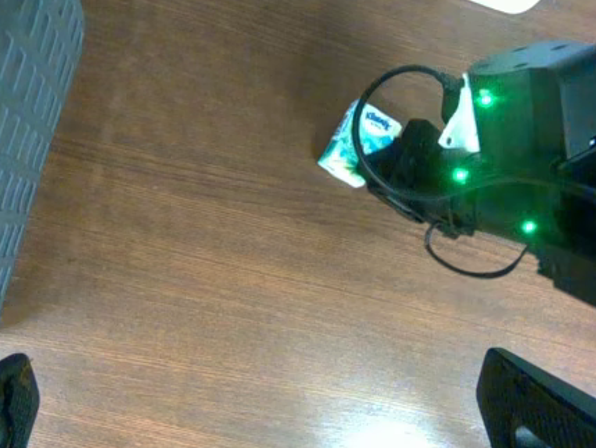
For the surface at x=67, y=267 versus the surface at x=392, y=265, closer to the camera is the surface at x=67, y=267.
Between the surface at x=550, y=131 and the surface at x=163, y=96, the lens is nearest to the surface at x=550, y=131.
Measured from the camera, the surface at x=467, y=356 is 0.50m away.
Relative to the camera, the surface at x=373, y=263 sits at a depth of 0.48m.
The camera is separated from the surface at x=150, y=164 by 0.44m.
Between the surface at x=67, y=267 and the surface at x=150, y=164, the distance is 0.13m.
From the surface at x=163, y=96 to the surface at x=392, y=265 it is 0.29m.
